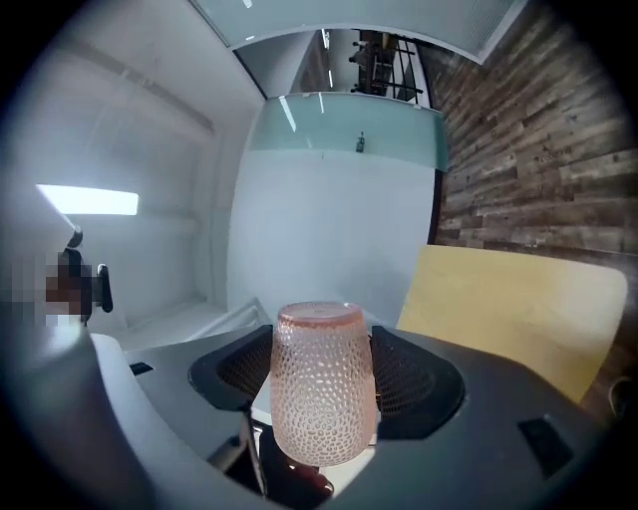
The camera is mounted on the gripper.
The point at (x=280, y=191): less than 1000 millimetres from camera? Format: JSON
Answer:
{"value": false}
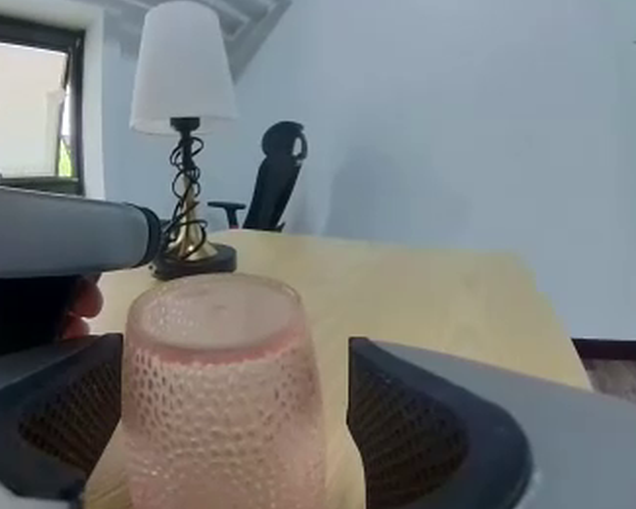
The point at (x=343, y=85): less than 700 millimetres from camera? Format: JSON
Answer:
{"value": false}
